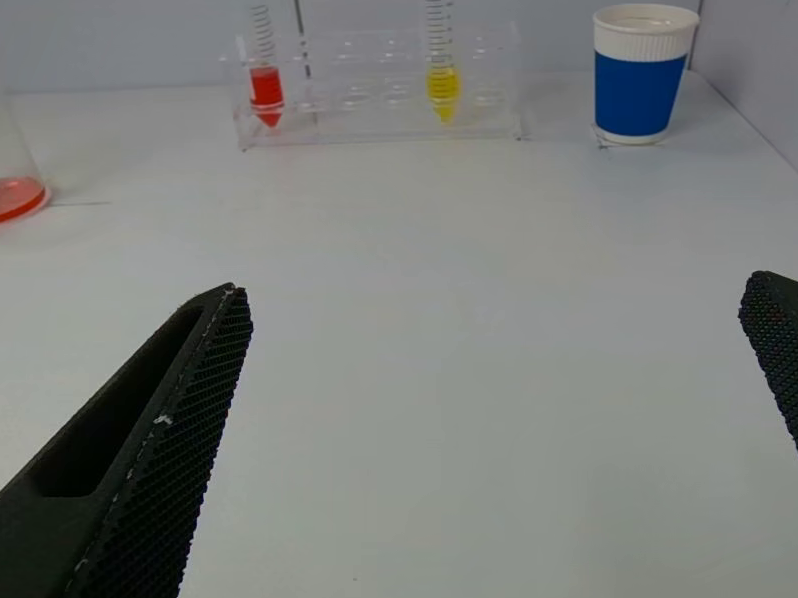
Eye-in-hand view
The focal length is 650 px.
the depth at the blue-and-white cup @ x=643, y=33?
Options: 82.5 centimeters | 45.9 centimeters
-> 45.9 centimeters
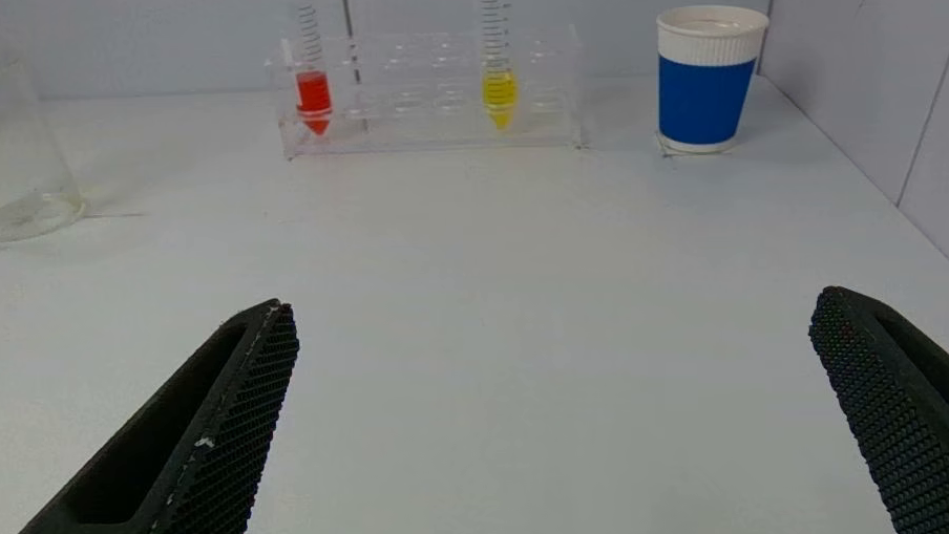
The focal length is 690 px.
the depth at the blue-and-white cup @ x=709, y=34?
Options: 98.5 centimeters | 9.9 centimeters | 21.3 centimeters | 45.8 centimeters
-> 45.8 centimeters
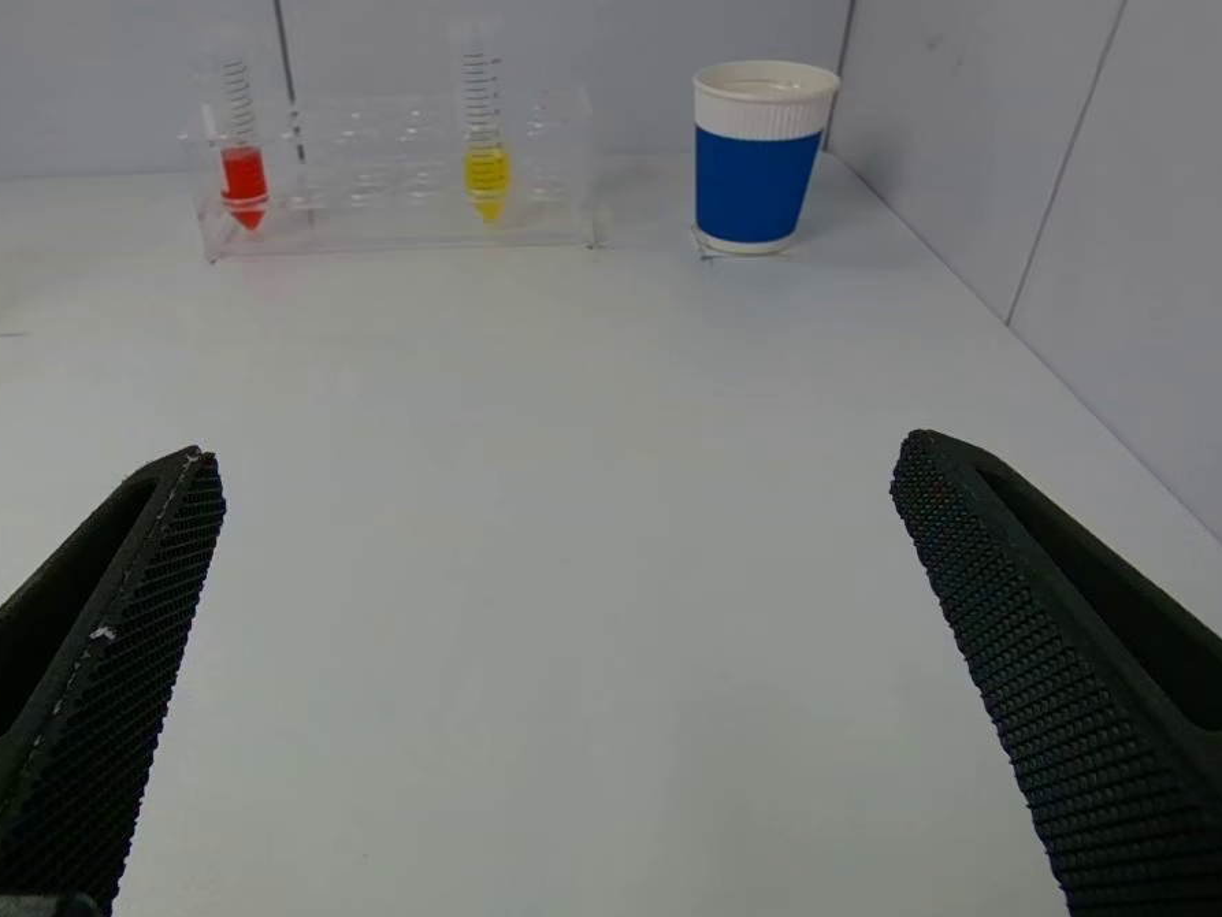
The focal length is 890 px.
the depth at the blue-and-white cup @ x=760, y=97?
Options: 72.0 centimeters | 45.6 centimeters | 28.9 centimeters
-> 45.6 centimeters
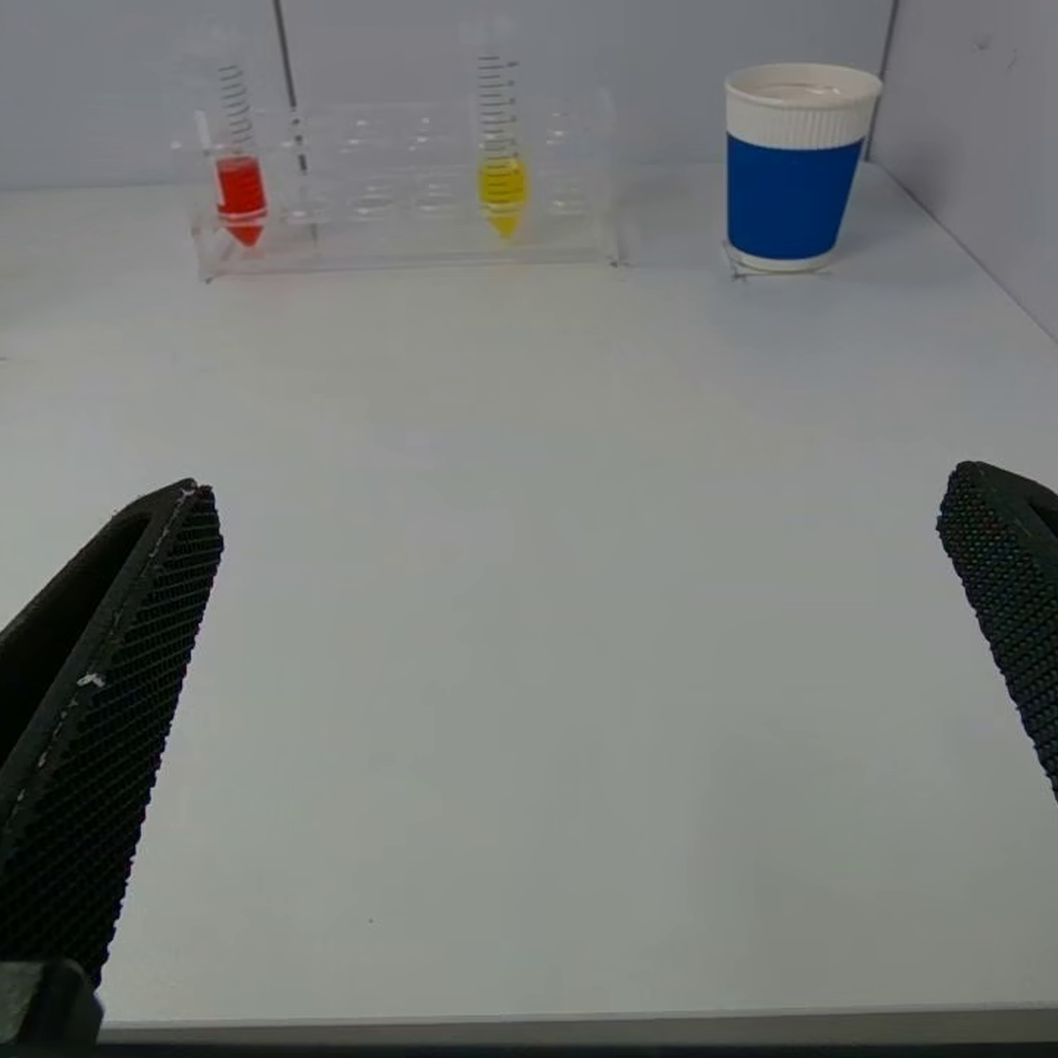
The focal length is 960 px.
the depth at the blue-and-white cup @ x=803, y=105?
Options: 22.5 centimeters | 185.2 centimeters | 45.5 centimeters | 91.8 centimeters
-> 45.5 centimeters
